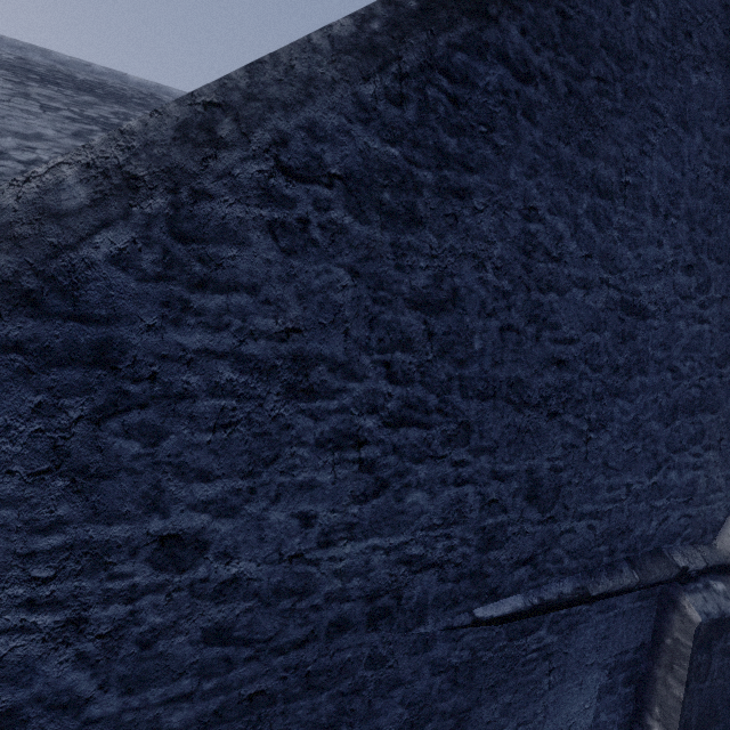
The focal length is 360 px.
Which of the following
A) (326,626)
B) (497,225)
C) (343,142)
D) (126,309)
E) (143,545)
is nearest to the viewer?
(126,309)

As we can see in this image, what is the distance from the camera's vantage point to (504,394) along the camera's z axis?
237 centimetres

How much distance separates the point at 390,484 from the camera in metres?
2.07

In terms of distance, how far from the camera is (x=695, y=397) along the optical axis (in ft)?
11.0

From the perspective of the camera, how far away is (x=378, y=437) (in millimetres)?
2010

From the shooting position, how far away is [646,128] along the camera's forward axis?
270 centimetres

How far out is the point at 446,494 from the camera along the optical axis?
7.39ft

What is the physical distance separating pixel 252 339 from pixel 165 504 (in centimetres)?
82

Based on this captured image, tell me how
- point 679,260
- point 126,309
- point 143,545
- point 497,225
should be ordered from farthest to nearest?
point 679,260, point 497,225, point 143,545, point 126,309

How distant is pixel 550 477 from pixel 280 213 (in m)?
2.49

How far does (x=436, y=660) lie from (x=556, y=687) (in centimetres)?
141

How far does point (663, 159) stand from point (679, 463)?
2623 millimetres

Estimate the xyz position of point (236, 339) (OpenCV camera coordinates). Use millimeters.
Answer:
(-581, -116, 1651)

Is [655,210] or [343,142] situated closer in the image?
[343,142]

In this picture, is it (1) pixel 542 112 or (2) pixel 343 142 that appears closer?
(2) pixel 343 142

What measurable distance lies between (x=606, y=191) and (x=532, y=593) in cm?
296

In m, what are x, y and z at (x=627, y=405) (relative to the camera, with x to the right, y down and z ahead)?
(2.12, 0.33, 2.95)

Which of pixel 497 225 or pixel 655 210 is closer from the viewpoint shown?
pixel 497 225

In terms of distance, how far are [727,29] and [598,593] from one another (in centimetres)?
468

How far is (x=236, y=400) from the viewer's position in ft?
5.51

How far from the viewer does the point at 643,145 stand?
2.71m

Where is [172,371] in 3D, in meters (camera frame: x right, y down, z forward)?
(-0.82, 0.03, 1.56)

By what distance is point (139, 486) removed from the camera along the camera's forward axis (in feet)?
5.08
